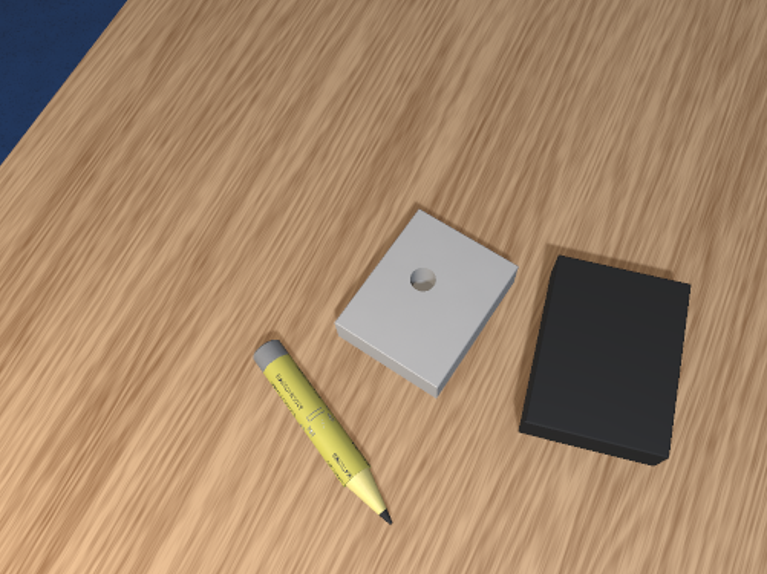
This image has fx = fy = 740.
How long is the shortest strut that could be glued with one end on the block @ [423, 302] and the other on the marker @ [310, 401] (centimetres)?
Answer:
2.9
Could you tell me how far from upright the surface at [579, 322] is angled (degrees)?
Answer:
90
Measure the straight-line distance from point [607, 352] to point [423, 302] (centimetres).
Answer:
10.1
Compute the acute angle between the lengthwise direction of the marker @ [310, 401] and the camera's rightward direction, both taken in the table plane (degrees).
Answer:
54
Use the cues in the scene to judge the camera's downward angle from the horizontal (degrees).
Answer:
67
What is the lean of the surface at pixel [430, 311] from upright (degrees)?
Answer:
90
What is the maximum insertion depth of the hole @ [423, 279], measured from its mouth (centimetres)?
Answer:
1.8
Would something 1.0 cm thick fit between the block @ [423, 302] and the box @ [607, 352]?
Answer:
yes
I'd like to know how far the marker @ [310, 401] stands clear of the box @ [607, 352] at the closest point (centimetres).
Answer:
8.0
